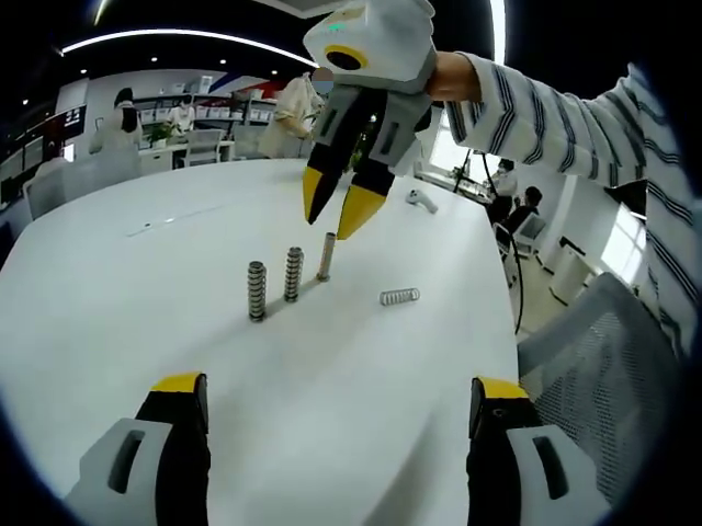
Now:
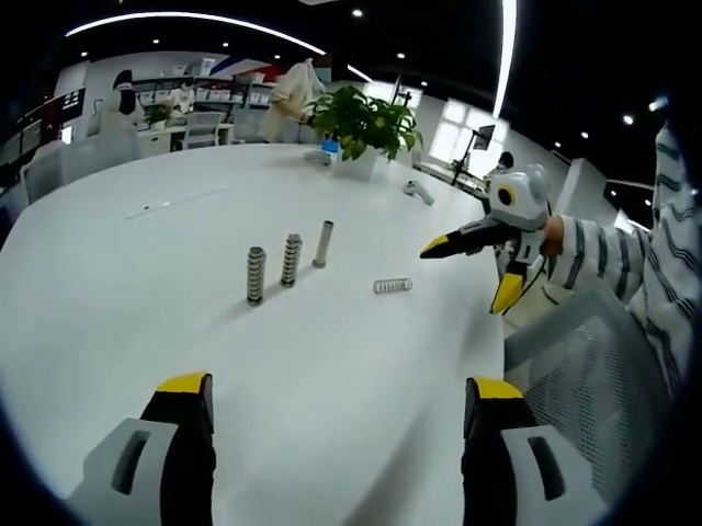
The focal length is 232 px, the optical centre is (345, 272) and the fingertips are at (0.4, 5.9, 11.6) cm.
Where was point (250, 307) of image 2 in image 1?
[252, 323]
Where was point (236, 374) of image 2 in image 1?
[237, 385]
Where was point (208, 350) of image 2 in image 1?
[207, 362]
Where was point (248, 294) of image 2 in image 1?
[250, 310]
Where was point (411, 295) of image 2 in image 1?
[419, 305]
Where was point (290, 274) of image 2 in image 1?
[292, 289]
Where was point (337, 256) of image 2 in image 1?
[340, 269]
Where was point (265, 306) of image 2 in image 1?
[268, 321]
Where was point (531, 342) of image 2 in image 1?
[544, 345]
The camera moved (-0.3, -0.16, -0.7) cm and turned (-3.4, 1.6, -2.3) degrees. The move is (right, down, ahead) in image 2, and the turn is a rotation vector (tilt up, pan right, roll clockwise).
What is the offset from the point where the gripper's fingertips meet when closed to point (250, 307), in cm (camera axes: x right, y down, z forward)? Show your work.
Same point in image 1: (252, 323)
Lens distortion: small
With the camera's turn undone = (252, 323) rotated by (3.4, -1.6, 2.3) degrees = (244, 305)
Disparity in x = 244 - 250 = -6 px, too small to triangulate
Depth: about 20.5 cm
Right of the camera: about -9.0 cm
Down from the camera: about 3.3 cm
From the fingertips = (right, down, depth) - fingertips = (-9.0, 3.3, 20.5) - (0.4, 5.9, 11.6) = (-9.4, -2.6, 8.9) cm
Between the fingers? no
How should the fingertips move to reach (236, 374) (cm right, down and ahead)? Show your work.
Same point in image 1: (237, 385)
Lens distortion: too large to triangulate
Depth: about 14.8 cm
Right of the camera: about -8.2 cm
Down from the camera: about 7.6 cm
From the fingertips = (right, down, depth) - fingertips = (-8.2, 7.6, 14.8) - (0.4, 5.9, 11.6) = (-8.6, 1.7, 3.2) cm
Between the fingers? no
